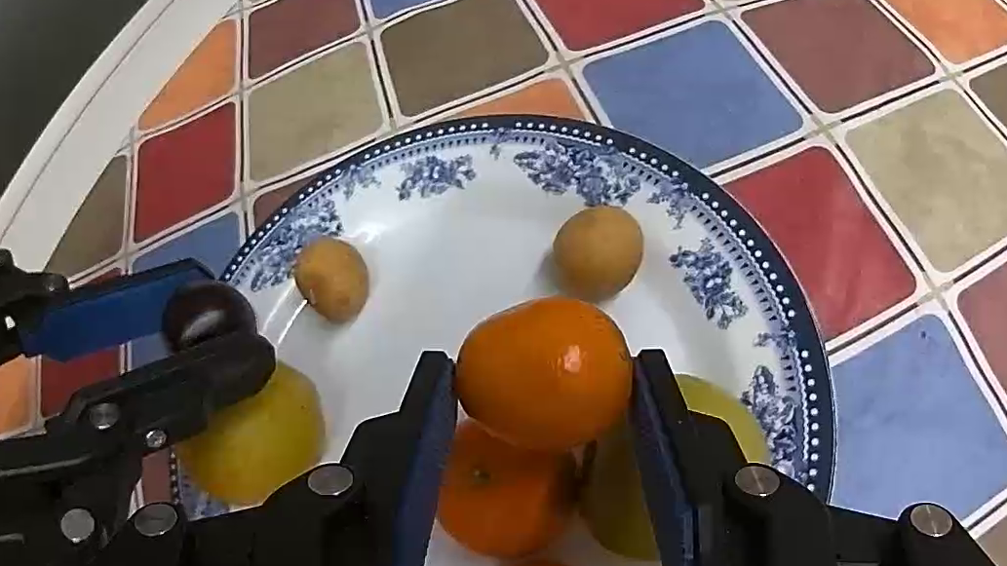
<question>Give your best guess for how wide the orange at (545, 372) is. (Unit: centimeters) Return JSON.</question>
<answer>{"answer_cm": 3.4}</answer>
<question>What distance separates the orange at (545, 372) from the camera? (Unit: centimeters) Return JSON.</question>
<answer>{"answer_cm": 10.8}</answer>
